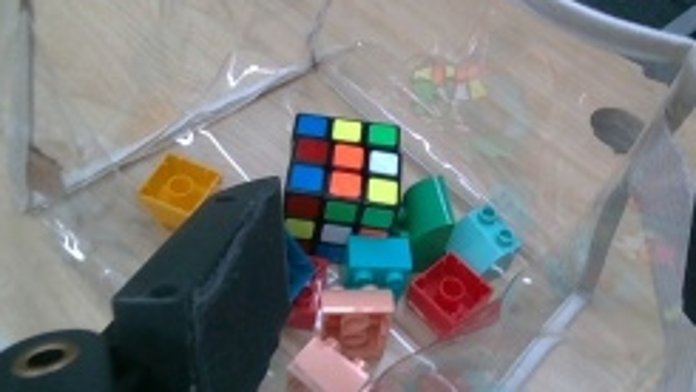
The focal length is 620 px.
In a Cartesian frame with y pointing up over the image, would subtracting the y of the green brick at x=427, y=217 from the y of the red brick at x=450, y=294 give a negative or positive number?

Negative.

From the camera's view, which side of the green brick at x=427, y=217 should I push, left or right, to slide it away from the yellow brick at x=177, y=186?

Left.

When shrinking the frame from the left edge only, which survives the crop longest, the yellow brick at x=177, y=186 or the red brick at x=450, y=294?

The red brick.

Drag the teal brick at x=484, y=240 horizontally toward the nearest side edge of the frame. Which of its sides is at the front, right or left?

Right.

Measuring sideways from the teal brick at x=484, y=240, which edge of the frame, right or left, could a ruler reach only in the longest distance?

Left.

